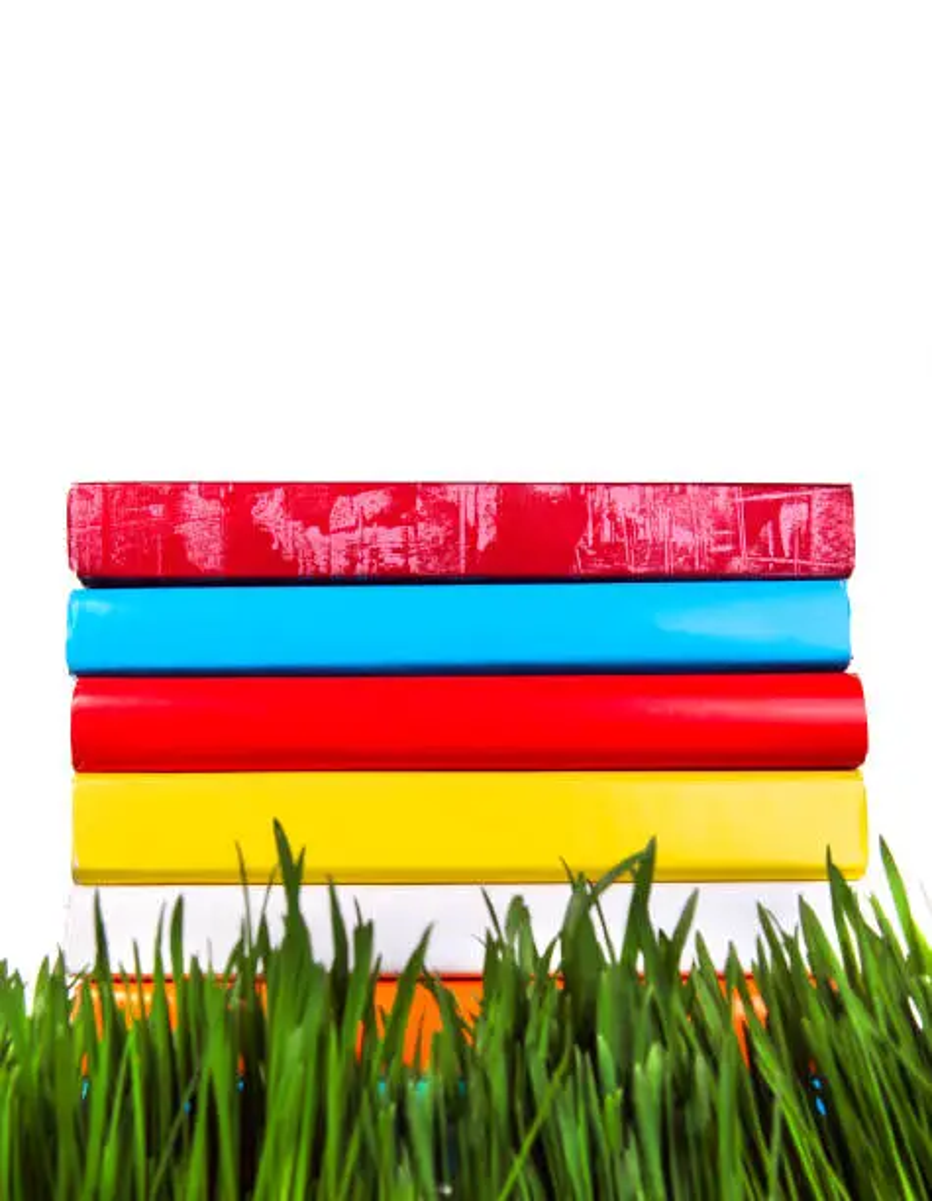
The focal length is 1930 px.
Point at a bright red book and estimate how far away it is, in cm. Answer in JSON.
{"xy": [471, 719], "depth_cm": 51.7}
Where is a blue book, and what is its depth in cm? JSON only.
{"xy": [458, 626], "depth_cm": 51.8}
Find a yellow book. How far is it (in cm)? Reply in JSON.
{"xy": [473, 825], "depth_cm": 52.0}
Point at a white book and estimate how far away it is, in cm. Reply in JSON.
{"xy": [418, 913], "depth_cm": 51.7}
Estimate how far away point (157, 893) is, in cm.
52.0
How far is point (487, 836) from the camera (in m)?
0.519
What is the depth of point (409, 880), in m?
0.520
